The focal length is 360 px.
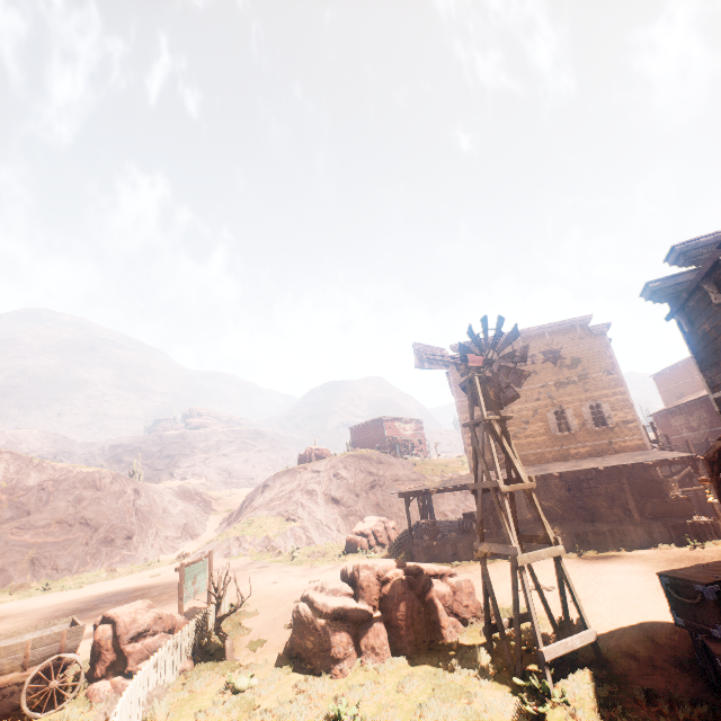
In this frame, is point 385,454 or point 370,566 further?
point 385,454

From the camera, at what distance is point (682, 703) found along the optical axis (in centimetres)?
609

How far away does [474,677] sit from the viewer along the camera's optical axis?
764cm

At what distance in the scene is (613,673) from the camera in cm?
720

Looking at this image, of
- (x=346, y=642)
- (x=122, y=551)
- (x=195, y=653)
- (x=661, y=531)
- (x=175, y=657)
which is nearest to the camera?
(x=346, y=642)

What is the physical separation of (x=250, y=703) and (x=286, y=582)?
39.7ft

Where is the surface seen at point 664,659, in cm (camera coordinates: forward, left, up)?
(729, -614, -605)

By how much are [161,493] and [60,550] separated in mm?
15039

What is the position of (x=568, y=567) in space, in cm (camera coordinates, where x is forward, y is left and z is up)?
(1497, -863, -858)

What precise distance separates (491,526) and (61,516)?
1474 inches

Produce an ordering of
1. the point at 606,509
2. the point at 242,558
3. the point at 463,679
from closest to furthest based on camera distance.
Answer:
1. the point at 463,679
2. the point at 606,509
3. the point at 242,558

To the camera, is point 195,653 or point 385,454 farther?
point 385,454

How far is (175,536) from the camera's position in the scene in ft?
123

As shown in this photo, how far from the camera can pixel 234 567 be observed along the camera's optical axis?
85.0 ft

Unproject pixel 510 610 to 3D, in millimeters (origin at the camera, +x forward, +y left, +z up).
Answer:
(10828, -4517, -7495)

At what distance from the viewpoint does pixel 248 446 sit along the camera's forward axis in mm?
73188

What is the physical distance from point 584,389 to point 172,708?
78.4 feet

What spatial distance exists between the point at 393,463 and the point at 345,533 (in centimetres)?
968

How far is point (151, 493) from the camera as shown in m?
43.2

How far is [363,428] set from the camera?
195 feet

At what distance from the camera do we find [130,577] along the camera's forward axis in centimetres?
2734

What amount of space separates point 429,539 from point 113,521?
31.6 meters

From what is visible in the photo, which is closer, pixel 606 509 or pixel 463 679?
pixel 463 679
